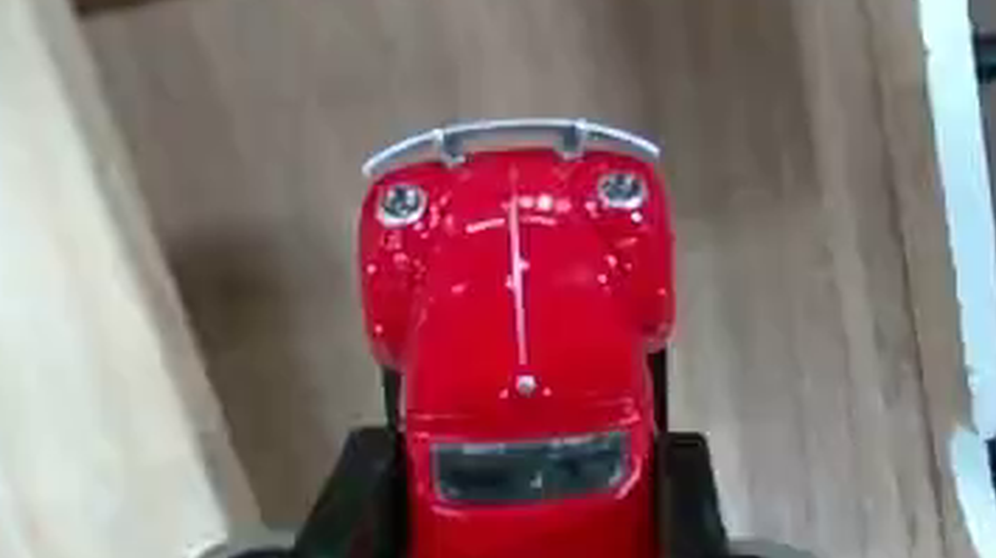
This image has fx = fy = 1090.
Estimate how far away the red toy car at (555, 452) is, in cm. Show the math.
Real size ≈ 3.2 cm
Edge pixels: (407, 456), (654, 450)
Apparent size = √((654 − 407)² + (456 − 450)²) = 247 px
Distance = focal length × real size ÷ apparent size = 1090 × 3.2 ÷ 247 = 14.1 cm
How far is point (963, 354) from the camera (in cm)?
22.0
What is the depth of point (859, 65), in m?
0.239
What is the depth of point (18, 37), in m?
0.162
